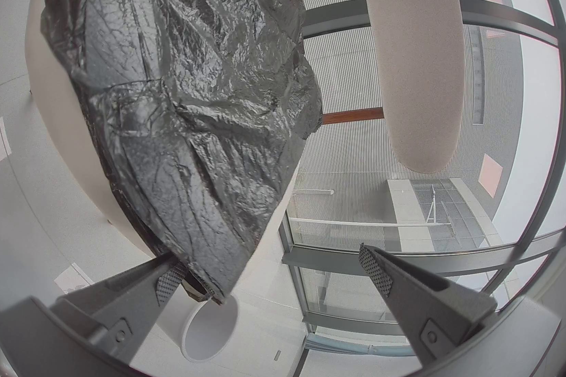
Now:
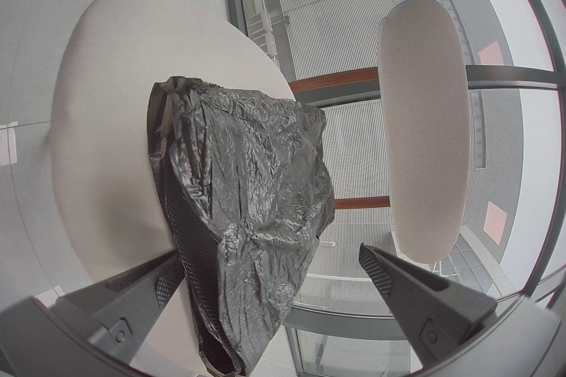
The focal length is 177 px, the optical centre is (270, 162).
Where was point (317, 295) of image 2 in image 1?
[317, 235]
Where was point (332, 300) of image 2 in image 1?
[333, 239]
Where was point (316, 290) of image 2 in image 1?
[316, 231]
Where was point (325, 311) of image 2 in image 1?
[327, 248]
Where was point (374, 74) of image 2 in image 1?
out of view
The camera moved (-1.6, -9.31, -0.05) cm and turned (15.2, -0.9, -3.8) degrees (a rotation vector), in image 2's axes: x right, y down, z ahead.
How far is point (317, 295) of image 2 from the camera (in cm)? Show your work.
In image 1: (317, 235)
Lens distortion: too large to triangulate
Estimated depth ≈ 100.2 cm
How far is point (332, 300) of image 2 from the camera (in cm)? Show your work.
In image 1: (333, 239)
Lens distortion: too large to triangulate
Estimated depth ≈ 96.1 cm
